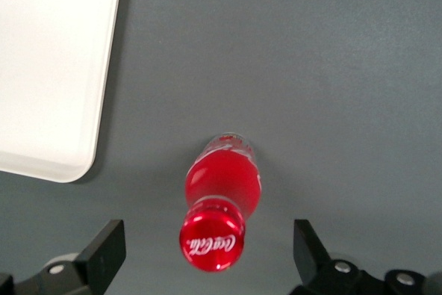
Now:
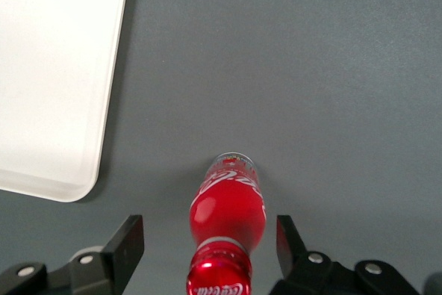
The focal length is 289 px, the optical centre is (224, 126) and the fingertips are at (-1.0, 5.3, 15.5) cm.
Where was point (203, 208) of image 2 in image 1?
[199, 174]
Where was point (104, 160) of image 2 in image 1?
[102, 142]
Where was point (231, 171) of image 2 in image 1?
[227, 144]
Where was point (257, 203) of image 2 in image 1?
[252, 172]
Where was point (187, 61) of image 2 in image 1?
[184, 41]
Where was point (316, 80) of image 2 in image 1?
[312, 60]
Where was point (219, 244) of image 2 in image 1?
[213, 200]
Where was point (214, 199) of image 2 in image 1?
[209, 165]
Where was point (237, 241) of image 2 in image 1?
[232, 200]
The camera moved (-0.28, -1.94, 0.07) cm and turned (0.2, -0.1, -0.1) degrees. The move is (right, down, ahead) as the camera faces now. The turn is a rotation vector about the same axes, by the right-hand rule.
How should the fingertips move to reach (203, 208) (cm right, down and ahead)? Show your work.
Same point in image 1: (199, 174)
Lens distortion: small
Corrected for the turn = (199, 174) rotated by (-0.2, 0.1, 0.1) degrees = (199, 175)
Parallax in y = 175 - 208 = -33 px
Pixels from centre = 175 - 126 = 49 px
Depth = (focal length × move down - pixels from centre × move ahead) / parallax = (289 × (-1.94) - 49 × 0.07) / (-33) = (-560.66 - 3.43) / (-33) = -564.09 / (-33) = 17.1 cm
Right of the camera = (x - centre x) × depth / focal length = (203 - 224) × 17.1 / 289 = -1.2 cm
Down from the camera = (y - centre y) × depth / focal length = (208 - 126) × 17.1 / 289 = 4.9 cm
Offset = (right, down, depth) - fingertips = (-1.2, 4.9, 17.1) - (-1.0, 5.3, 15.5) = (-0.2, -0.4, 1.6) cm
Would closing now pinch that exact spot? no
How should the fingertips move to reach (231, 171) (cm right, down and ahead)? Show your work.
Same point in image 1: (227, 144)
Lens distortion: small
Corrected for the turn = (227, 144) rotated by (-0.2, 0.1, 0.1) degrees = (227, 145)
Parallax in y = 145 - 171 = -26 px
Pixels from centre = 145 - 126 = 19 px
Depth = (focal length × move down - pixels from centre × move ahead) / parallax = (289 × (-1.94) - 19 × 0.07) / (-26) = (-560.66 - 1.33) / (-26) = -561.99 / (-26) = 21.6 cm
Right of the camera = (x - centre x) × depth / focal length = (231 - 224) × 21.6 / 289 = 0.5 cm
Down from the camera = (y - centre y) × depth / focal length = (171 - 126) × 21.6 / 289 = 3.4 cm
Offset = (right, down, depth) - fingertips = (0.5, 3.4, 21.6) - (-1.0, 5.3, 15.5) = (1.5, -1.9, 6.1) cm
Would closing now pinch that exact spot? no
